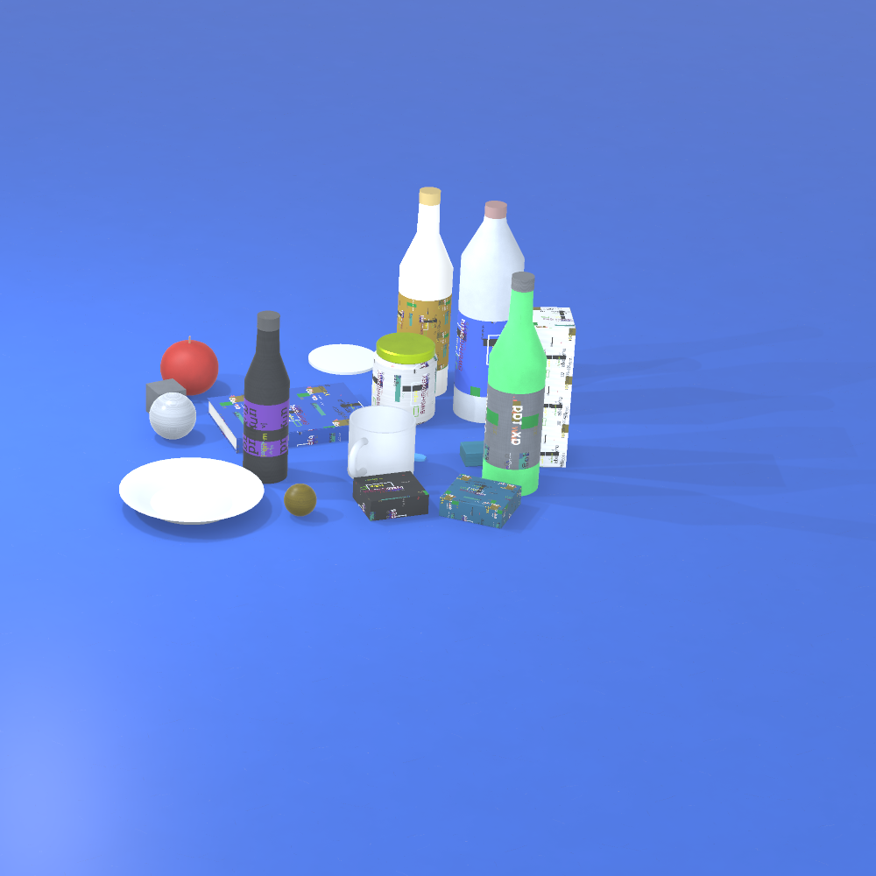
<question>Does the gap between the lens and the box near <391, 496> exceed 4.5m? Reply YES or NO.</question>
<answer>NO</answer>
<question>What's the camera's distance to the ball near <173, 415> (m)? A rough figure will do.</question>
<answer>3.7</answer>
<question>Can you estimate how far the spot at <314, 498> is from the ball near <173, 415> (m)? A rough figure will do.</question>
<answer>0.3</answer>
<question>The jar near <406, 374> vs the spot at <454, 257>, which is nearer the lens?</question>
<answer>jar near <406, 374></answer>
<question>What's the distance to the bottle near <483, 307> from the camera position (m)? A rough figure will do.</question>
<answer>3.7</answer>
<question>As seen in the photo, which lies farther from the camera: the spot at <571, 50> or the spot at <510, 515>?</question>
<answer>spot at <571, 50></answer>
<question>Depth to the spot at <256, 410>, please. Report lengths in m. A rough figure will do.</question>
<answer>3.6</answer>
